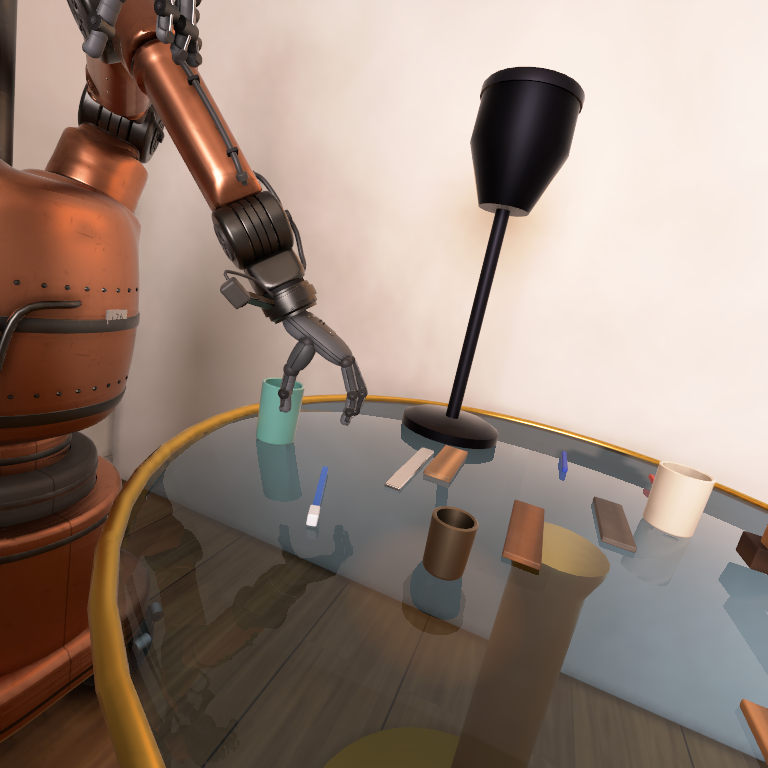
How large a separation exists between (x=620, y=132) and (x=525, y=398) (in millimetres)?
675

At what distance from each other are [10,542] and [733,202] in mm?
1511

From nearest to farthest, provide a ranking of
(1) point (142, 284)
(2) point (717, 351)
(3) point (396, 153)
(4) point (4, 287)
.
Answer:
(4) point (4, 287), (2) point (717, 351), (3) point (396, 153), (1) point (142, 284)

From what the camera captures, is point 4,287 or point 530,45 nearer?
point 4,287

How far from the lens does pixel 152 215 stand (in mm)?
1593

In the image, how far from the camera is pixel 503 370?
124.5 cm

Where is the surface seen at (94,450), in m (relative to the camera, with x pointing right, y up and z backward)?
(-0.538, -0.124, -0.849)

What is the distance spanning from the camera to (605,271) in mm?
1128

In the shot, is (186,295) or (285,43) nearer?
(285,43)

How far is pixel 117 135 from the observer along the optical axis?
2.544 feet

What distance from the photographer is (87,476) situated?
80.0cm

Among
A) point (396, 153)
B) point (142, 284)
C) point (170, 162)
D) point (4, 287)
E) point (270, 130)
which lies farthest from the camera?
point (142, 284)

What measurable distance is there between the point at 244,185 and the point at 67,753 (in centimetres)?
107.0

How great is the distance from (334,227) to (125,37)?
913 mm

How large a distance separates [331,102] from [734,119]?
998 millimetres

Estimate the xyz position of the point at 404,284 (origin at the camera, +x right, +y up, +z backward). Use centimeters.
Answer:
(5.9, 28.5, -131.0)

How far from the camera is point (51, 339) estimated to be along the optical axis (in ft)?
2.05

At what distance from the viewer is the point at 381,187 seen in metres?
1.30

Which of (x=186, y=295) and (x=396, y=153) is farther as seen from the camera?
(x=186, y=295)

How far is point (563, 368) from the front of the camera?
1.19 m

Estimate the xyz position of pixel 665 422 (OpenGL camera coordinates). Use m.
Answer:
(0.693, -0.095, -1.125)

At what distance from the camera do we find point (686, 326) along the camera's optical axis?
1084 millimetres

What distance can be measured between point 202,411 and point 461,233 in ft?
3.51
